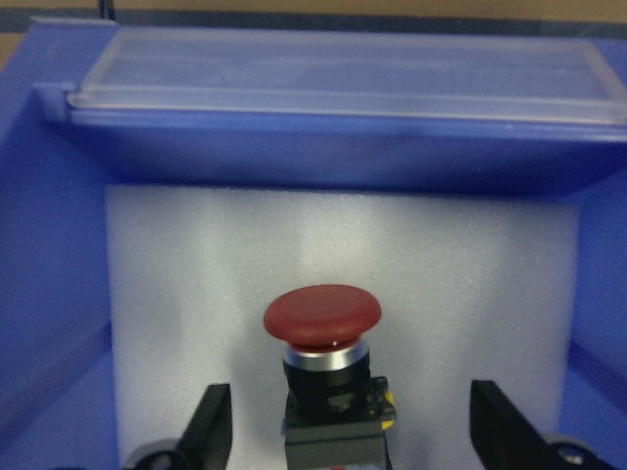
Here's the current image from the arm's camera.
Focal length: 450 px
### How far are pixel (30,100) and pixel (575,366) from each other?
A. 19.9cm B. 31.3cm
A

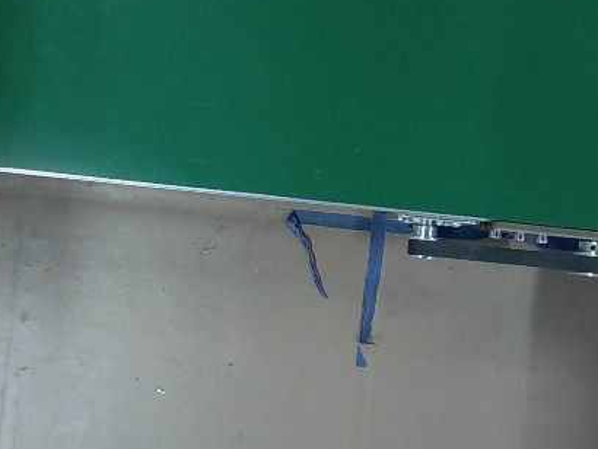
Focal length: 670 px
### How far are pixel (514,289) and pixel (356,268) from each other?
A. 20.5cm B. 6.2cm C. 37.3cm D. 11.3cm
D

